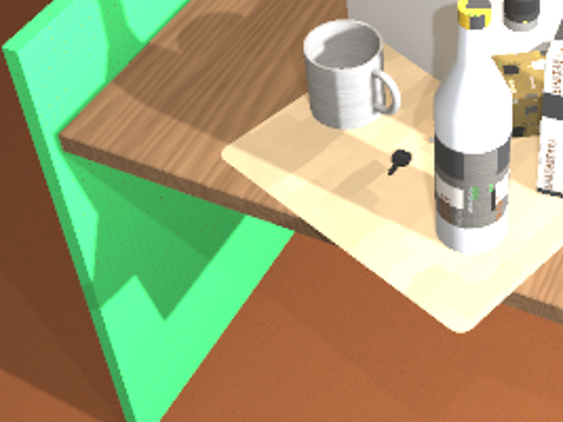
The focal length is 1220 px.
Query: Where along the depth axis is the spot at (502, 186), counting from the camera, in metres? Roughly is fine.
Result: about 1.2 m
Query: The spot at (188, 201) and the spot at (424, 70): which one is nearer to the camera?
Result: the spot at (424, 70)
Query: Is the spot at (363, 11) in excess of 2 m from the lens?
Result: no
